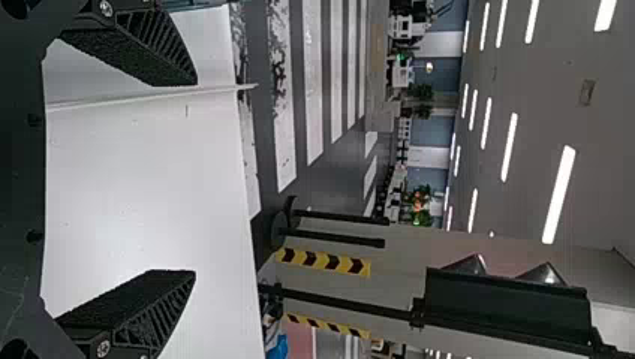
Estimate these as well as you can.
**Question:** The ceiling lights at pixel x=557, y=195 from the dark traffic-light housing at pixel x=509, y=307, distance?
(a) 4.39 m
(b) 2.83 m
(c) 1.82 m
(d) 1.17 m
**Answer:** b

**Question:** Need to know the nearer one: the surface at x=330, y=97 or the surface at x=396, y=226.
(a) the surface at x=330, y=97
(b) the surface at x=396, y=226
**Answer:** b

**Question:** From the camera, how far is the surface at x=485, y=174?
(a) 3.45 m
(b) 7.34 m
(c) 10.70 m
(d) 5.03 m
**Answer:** b

